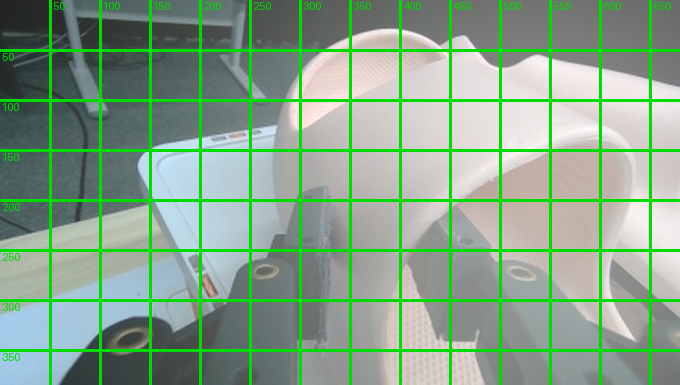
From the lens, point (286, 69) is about 2.224 m away.
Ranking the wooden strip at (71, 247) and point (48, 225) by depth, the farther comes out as point (48, 225).
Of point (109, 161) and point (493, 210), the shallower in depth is point (493, 210).
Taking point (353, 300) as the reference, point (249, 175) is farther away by 0.125 m.
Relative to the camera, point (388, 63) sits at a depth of 0.189 m.
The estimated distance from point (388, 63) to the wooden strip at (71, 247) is 0.357 m.
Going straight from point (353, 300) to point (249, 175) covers 0.144 m.
